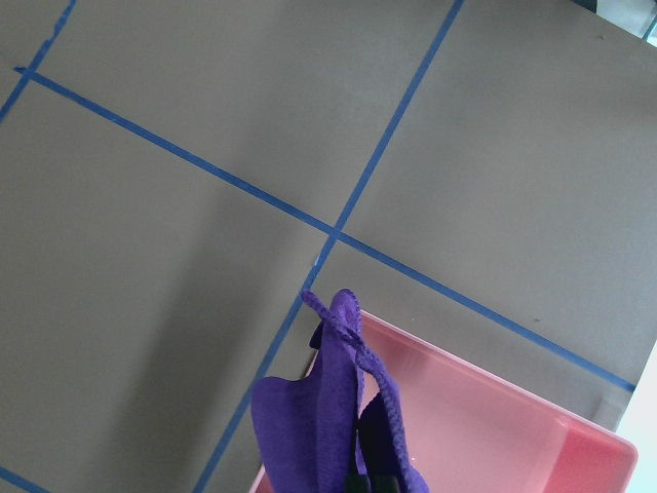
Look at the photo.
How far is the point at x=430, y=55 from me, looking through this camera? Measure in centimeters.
58.1
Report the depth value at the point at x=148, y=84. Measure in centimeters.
55.5
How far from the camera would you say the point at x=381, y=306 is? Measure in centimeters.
55.0
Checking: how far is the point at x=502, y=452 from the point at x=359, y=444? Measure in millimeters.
444
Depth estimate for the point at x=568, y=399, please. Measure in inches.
21.9
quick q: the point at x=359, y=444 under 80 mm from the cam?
no
